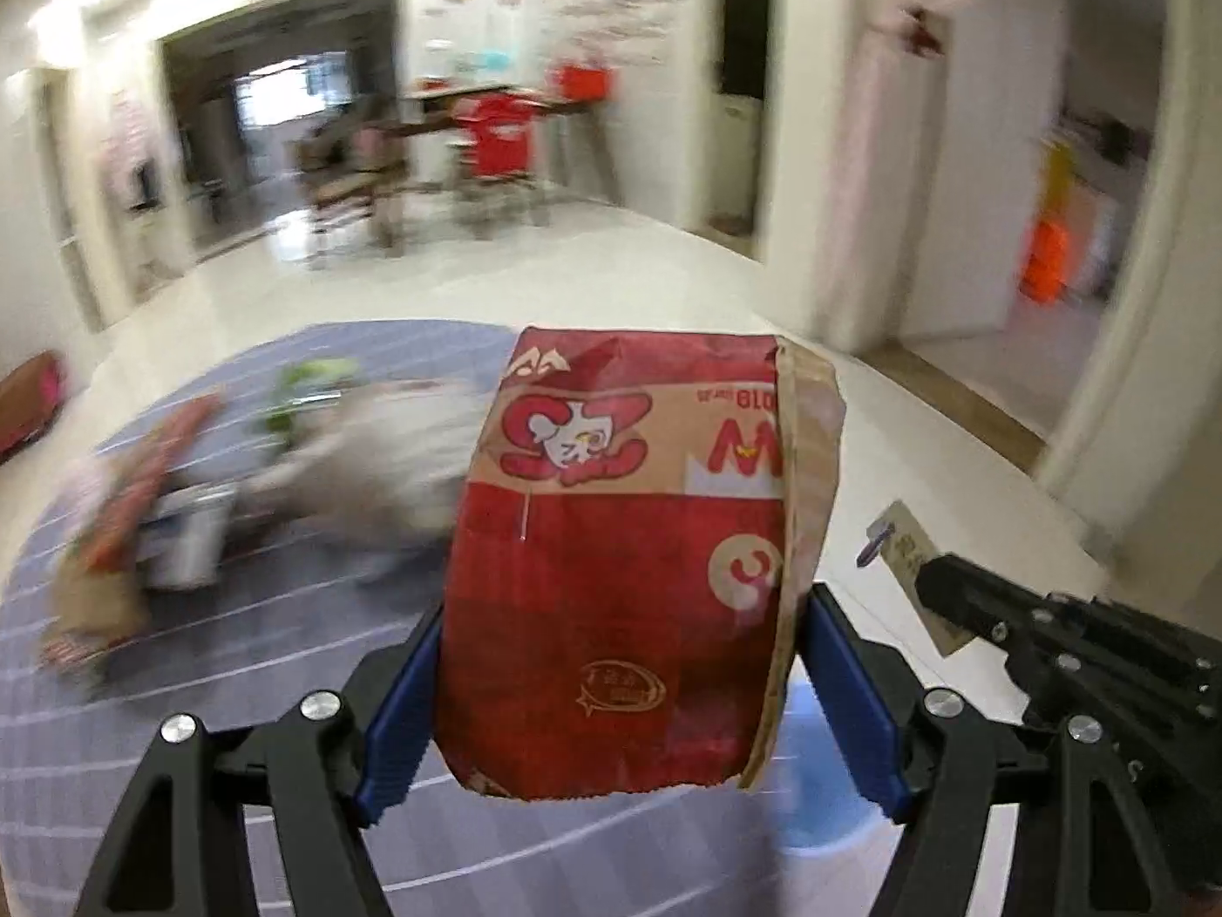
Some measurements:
**Question:** Teleop here, how wide is the red paper bag @ (646,508) so I can set the jaws? Report lengths in cm. Tell me briefly.
**Answer:** The red paper bag @ (646,508): about 7 centimeters.

